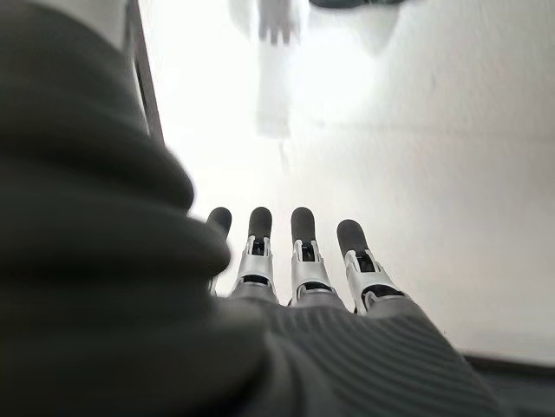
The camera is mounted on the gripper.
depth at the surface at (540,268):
69.6 centimeters
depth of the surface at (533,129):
51.4 centimeters
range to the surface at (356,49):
50.0 centimeters
